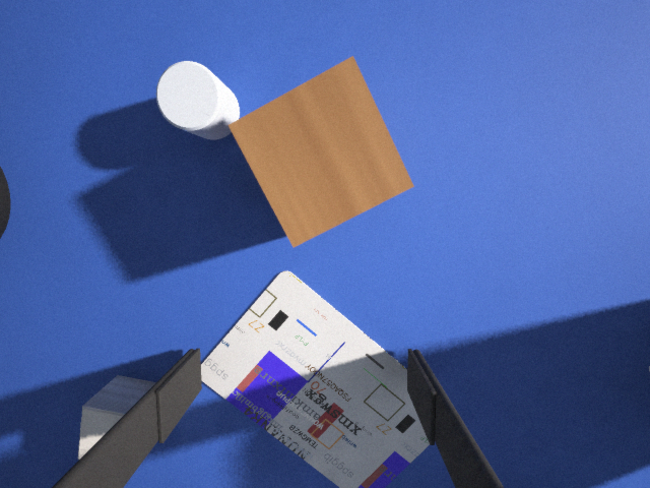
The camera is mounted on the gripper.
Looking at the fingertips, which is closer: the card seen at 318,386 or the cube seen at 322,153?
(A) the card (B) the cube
A
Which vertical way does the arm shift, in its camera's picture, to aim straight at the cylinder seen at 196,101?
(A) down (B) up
B
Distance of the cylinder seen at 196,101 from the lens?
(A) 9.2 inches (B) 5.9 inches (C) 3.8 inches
C
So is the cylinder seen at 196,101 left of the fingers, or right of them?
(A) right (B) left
B
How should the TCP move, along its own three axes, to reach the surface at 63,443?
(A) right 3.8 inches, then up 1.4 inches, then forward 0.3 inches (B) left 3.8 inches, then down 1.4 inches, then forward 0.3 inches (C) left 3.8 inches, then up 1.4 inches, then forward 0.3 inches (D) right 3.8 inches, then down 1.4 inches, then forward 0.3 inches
B
